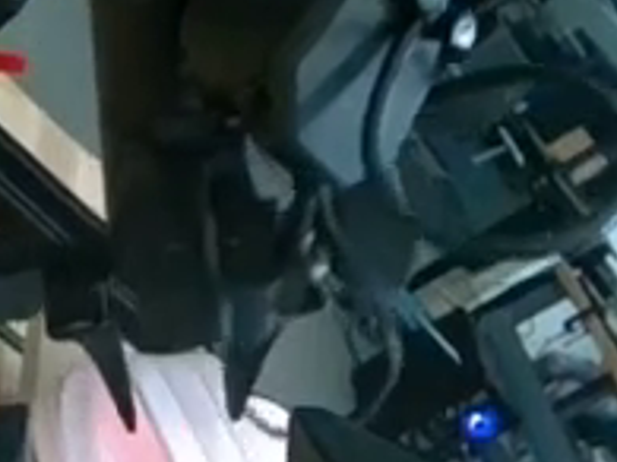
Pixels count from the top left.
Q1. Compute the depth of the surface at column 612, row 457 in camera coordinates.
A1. The depth is 355.6 centimetres.

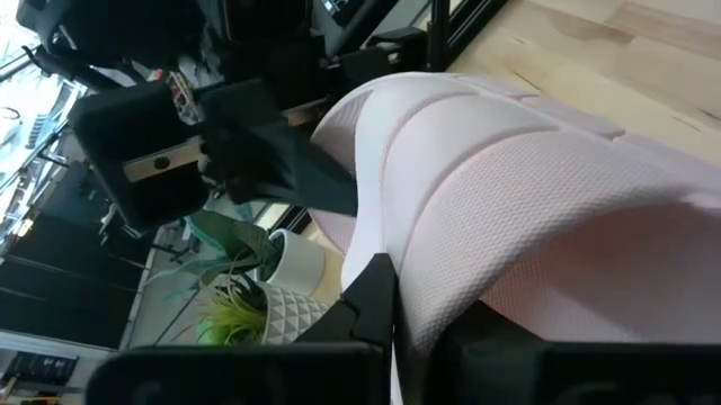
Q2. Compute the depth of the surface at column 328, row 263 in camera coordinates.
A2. The depth is 57.7 centimetres.

